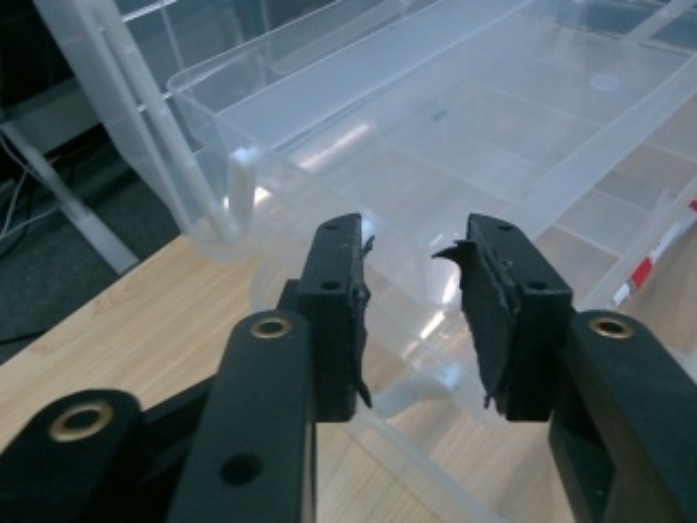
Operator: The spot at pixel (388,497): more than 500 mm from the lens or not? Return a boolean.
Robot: false
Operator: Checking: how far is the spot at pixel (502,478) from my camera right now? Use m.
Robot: Looks like 0.251 m.
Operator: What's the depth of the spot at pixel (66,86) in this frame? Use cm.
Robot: Depth: 142.5 cm.
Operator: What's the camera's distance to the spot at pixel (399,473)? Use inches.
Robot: Roughly 10.4 in.
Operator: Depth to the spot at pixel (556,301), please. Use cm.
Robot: Depth: 7.7 cm.
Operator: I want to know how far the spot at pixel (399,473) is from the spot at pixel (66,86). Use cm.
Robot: Straight line: 156.8 cm.
